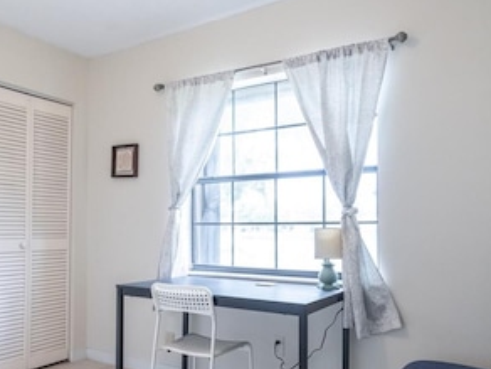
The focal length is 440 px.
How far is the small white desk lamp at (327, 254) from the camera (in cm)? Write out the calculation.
Endpoints: (328, 226), (329, 289)
True span ≈ 34.6 cm
Span in the image = √((329 − 328)² + (289 − 226)²) = 63 px
Depth = focal length × true span / span in the image = 440 × 34.6 / 63 = 241.7 cm
